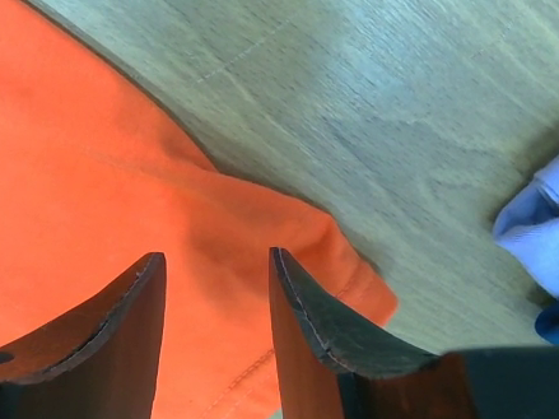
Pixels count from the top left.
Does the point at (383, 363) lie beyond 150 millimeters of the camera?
no
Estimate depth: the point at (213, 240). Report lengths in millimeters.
175
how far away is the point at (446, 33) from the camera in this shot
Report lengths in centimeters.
15.0
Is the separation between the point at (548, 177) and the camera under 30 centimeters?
yes
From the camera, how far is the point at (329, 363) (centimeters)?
6.9
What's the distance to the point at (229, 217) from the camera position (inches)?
6.7
